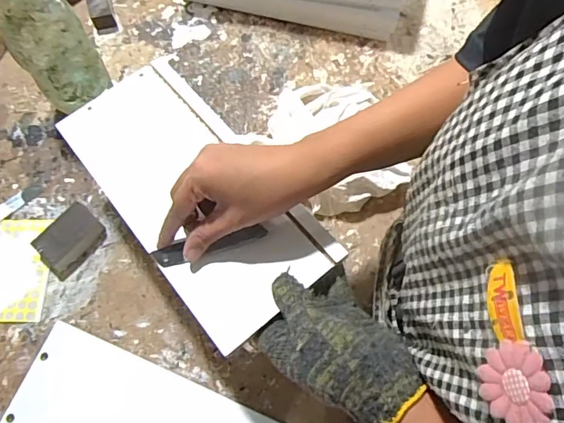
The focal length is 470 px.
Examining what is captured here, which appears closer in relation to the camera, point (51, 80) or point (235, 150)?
point (235, 150)

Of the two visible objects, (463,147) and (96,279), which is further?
(96,279)

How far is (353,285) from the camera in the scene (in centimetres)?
50.2

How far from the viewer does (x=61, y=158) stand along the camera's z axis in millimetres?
569

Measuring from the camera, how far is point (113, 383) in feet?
1.552

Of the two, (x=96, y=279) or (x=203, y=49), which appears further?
(x=203, y=49)

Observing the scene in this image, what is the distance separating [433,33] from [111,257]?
0.485 m

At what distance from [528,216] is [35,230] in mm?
515

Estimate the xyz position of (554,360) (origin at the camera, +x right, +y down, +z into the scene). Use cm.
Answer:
(11.4, 6.2, 19.4)

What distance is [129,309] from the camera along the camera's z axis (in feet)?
1.647

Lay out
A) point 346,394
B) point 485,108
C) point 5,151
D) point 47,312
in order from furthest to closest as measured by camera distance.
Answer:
point 5,151 → point 47,312 → point 346,394 → point 485,108

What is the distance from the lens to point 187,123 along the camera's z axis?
460mm

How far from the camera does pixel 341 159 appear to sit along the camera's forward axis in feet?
1.142

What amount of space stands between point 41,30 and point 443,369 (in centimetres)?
46.9

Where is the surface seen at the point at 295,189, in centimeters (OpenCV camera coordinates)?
(1.0, -1.7, 34.9)

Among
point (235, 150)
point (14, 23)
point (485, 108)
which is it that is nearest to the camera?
point (485, 108)

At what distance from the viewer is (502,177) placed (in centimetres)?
23.3

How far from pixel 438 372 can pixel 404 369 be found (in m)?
0.030

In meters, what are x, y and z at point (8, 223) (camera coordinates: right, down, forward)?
(-0.317, 0.013, 0.539)

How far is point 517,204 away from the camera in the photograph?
0.666 feet

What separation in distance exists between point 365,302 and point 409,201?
0.183m

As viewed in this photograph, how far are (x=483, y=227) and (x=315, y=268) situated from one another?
174 millimetres

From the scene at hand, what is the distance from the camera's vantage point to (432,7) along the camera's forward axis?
2.012 feet
